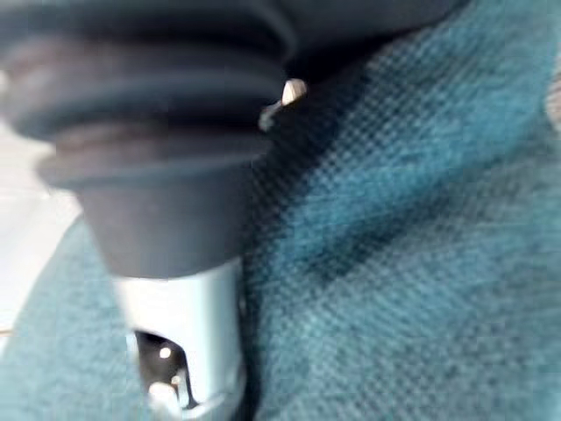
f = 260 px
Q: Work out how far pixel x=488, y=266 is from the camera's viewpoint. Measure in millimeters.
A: 68
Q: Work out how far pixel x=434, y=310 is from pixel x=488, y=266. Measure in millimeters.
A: 22
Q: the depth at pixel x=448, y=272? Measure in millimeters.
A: 71
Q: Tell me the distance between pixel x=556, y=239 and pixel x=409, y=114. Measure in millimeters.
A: 47
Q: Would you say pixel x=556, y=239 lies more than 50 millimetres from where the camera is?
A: Yes.
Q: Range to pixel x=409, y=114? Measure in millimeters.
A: 71
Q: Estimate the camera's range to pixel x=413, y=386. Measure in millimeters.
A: 63
